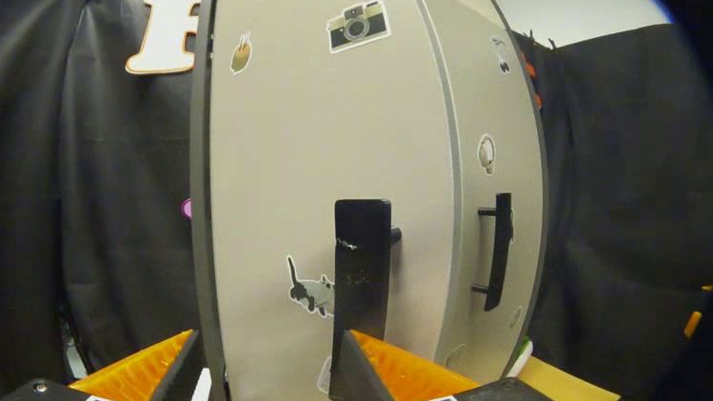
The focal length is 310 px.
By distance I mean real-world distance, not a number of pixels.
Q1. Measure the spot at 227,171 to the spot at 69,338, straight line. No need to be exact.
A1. 726 millimeters

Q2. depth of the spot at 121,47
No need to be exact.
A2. 494 millimeters

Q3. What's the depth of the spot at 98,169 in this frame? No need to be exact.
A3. 501 millimeters

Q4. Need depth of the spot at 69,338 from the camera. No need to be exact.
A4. 422 millimeters

